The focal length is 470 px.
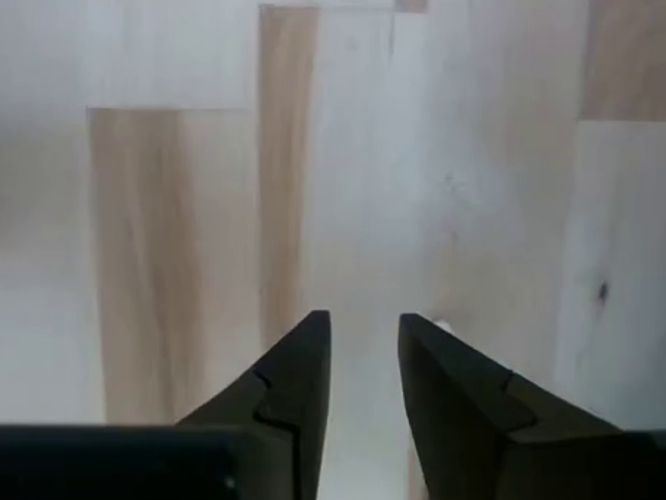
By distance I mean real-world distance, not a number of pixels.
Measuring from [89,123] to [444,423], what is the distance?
0.109 meters

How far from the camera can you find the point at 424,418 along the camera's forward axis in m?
0.086

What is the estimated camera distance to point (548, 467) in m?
0.048

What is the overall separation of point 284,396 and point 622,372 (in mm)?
124

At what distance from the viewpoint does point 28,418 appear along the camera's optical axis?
0.129 metres

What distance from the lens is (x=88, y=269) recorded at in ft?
0.408

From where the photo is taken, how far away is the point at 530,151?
0.131 meters

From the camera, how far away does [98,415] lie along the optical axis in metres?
0.131

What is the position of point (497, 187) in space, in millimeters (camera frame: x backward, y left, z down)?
(-132, -45, -17)

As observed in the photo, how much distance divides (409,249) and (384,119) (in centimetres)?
3.6

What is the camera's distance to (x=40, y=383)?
12.8 cm

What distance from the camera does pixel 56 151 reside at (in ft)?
0.391

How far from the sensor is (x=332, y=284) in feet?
0.432

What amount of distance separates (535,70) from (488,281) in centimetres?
5.8

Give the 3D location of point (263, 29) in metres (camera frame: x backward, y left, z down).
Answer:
(-0.119, 0.018, -0.056)

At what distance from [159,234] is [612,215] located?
126 mm

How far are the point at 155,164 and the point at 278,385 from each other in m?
0.077

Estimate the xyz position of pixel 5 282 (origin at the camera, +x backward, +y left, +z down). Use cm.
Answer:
(-12.3, 8.7, 0.9)
